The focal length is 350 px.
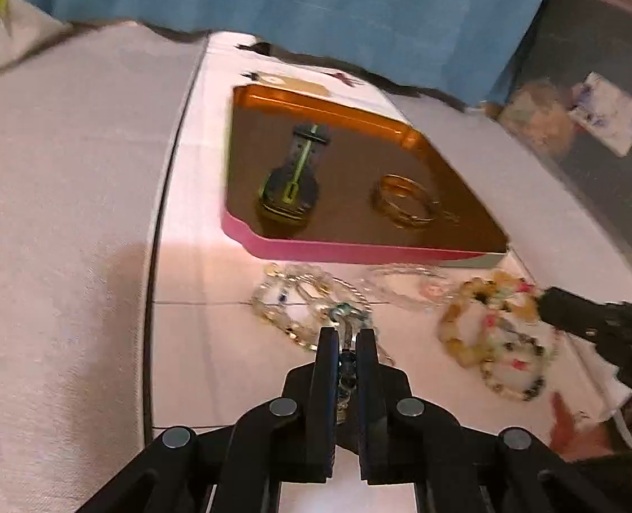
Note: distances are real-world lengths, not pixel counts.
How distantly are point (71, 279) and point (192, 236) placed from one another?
8.2 centimetres

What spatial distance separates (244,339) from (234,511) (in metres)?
0.13

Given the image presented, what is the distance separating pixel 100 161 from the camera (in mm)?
231

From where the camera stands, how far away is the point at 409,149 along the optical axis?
1.391 feet

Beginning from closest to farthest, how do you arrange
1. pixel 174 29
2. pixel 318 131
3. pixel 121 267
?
pixel 121 267 < pixel 318 131 < pixel 174 29

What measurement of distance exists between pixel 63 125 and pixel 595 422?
0.53 meters

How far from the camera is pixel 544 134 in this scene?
1.988 feet

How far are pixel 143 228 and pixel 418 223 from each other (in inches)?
8.71

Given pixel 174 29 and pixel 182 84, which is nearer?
pixel 182 84

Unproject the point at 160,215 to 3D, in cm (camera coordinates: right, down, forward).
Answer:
(-10.4, -2.7, 21.4)

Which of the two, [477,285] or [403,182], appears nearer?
[477,285]

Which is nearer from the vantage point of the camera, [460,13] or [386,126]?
[386,126]

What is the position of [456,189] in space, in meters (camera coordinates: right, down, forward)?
(0.156, -0.074, 0.360)

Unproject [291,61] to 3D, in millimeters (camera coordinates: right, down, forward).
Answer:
(-50, -351, 560)

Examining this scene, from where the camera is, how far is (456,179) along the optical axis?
14.43 inches

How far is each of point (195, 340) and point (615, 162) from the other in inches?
27.53

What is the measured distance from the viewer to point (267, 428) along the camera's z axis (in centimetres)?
7.3

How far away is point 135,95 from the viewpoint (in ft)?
1.04

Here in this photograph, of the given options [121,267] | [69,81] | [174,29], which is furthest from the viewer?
[174,29]

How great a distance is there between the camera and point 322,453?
0.07 m

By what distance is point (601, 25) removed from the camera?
1.296 feet

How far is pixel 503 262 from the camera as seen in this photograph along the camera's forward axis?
0.986 ft

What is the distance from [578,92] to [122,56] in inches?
32.44
